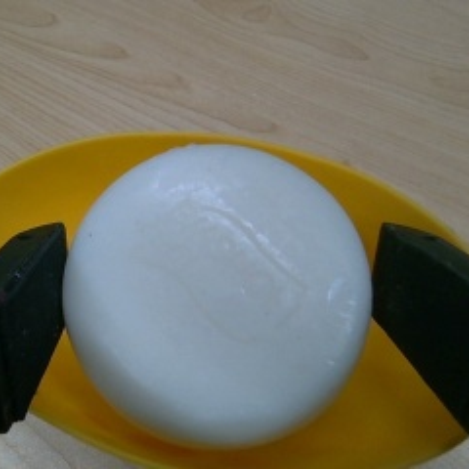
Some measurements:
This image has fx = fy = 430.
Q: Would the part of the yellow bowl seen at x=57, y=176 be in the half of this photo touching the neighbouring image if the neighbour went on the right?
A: no
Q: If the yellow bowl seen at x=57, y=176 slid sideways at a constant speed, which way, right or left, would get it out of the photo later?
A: right
